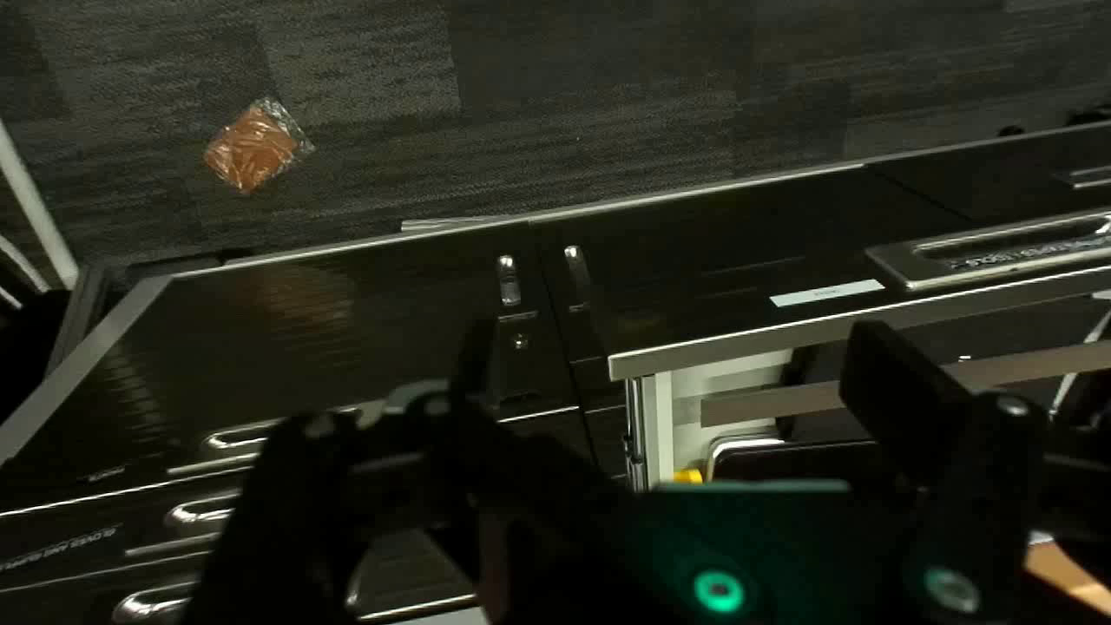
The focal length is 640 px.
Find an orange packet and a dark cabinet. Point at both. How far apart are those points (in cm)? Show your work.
Orange packet: at (257, 147), depth ~ 120.0 cm
Dark cabinet: at (391, 322), depth ~ 85.8 cm
Difference across the image ~ 47.4 cm
Depth difference = 120.0 - 85.8 = 34.2 cm
Straight-line distance = sqrt(difference across the image**2 + depth difference**2) = sqrt(47.4**2 + 34.2**2) = 58.4 cm
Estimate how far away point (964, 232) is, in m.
0.461
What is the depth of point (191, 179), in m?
1.211
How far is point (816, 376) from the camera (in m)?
0.457
